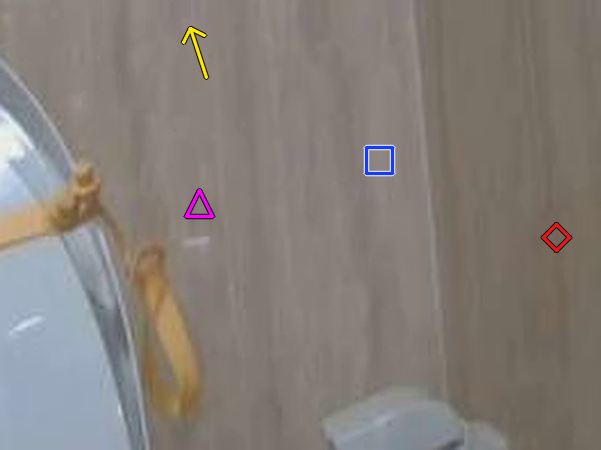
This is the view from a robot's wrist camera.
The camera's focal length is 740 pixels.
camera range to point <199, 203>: 770 mm
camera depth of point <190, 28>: 795 mm
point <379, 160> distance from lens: 806 mm
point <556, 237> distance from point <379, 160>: 293 mm
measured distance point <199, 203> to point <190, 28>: 138 mm
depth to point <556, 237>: 537 mm
